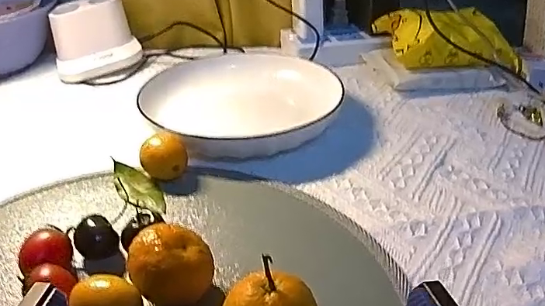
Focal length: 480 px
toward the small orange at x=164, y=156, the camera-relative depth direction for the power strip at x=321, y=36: closer
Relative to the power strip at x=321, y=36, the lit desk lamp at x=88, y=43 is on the left in the image.
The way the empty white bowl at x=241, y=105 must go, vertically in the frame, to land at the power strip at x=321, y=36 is up.
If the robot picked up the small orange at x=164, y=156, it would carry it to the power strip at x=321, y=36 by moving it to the right in the frame.
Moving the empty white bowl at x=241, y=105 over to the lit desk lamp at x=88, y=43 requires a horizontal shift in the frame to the left.
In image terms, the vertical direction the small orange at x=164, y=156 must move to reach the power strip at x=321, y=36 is up.
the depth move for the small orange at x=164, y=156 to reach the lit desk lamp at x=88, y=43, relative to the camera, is farther
